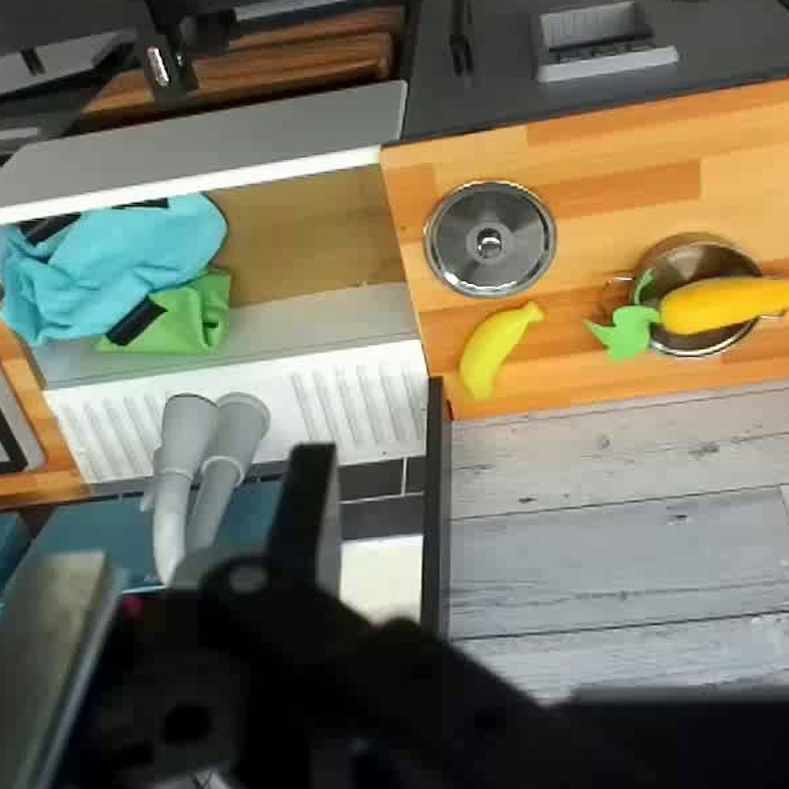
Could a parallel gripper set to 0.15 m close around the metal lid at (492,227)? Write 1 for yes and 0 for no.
1
